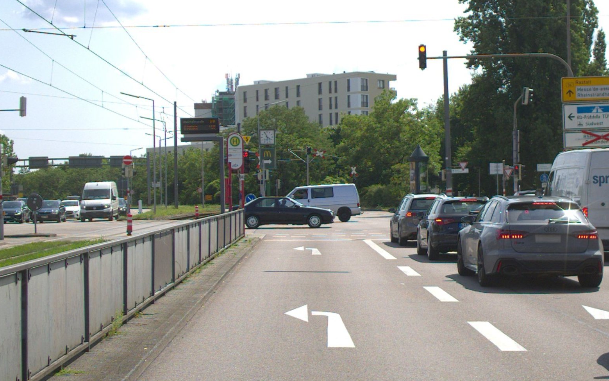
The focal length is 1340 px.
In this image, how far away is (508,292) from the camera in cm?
1960

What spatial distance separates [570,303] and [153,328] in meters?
6.68

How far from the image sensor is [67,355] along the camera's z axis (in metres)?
10.4

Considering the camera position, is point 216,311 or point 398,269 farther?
point 398,269

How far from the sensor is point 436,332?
14.4 m

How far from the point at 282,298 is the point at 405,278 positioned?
4584 mm

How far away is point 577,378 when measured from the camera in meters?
11.0

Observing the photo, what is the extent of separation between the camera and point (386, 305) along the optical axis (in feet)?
57.7

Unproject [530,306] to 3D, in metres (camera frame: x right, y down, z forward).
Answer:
(2.96, 1.51, 17.49)

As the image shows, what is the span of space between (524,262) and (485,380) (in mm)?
10244

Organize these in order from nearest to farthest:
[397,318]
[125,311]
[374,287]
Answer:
1. [125,311]
2. [397,318]
3. [374,287]

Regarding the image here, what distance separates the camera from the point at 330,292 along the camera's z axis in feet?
64.6

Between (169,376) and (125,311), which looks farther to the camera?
(125,311)

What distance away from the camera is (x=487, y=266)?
74.5 feet

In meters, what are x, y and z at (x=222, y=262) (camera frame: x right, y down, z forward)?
(-1.56, 1.35, 25.33)

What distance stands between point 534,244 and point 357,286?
9.22 feet

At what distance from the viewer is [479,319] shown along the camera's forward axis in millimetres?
15719

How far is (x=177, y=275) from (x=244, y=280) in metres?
3.30

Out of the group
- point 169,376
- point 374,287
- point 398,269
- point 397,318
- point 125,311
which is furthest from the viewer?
point 398,269

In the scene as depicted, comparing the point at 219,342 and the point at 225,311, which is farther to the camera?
the point at 225,311

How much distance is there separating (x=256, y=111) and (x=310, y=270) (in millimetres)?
23827

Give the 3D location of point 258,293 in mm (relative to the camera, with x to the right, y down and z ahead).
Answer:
(-662, 1481, 19330)

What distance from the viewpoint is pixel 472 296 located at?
61.9 feet
